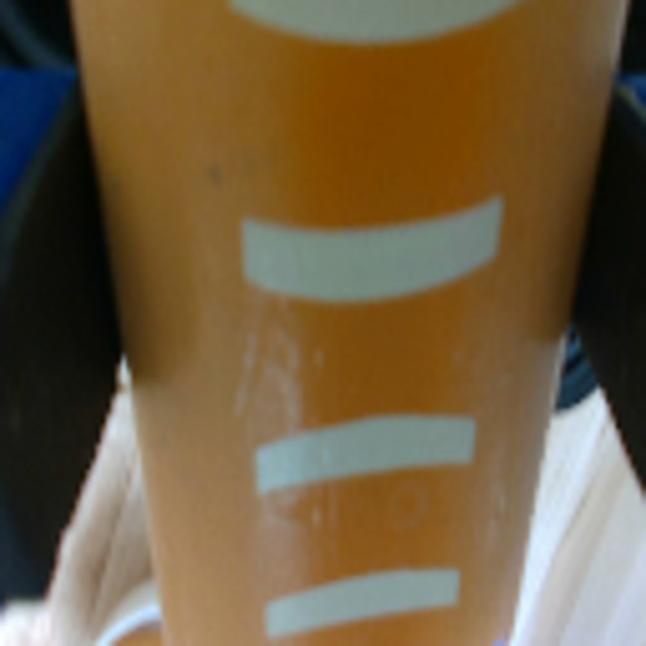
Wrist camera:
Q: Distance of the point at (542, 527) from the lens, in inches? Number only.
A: 16.0
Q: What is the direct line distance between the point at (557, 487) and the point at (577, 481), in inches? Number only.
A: 0.5
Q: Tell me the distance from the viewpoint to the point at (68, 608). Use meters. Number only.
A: 0.347
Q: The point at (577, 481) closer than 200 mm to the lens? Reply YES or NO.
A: NO.
